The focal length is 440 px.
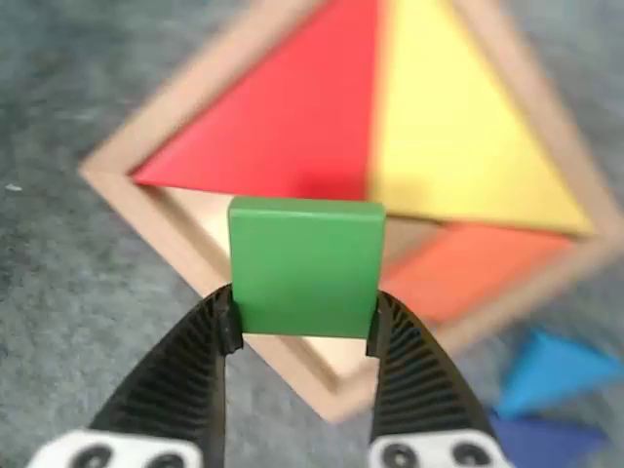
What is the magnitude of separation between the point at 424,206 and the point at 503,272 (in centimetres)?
3.9

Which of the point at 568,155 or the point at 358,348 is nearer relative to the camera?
the point at 568,155

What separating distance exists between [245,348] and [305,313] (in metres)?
0.057

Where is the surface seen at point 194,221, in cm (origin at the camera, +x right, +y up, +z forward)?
(-4.3, 0.4, 14.8)

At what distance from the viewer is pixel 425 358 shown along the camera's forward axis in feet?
0.320

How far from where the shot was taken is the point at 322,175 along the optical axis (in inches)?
5.50

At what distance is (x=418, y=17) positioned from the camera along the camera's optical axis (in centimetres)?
12.4

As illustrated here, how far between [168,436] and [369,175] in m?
0.093

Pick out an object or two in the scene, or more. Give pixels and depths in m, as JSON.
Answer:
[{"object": "red triangle", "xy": [282, 126], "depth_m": 0.134}]

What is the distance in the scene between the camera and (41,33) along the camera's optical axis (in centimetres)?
13.1

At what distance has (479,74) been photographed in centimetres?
12.9

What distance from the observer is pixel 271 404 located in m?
0.174

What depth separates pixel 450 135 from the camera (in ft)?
0.444

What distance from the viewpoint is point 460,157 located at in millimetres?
138

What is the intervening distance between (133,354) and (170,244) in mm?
51

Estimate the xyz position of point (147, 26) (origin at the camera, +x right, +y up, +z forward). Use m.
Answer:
(-0.052, 0.062, 0.132)

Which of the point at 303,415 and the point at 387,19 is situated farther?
the point at 303,415

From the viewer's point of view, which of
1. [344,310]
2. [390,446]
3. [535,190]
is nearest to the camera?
[390,446]
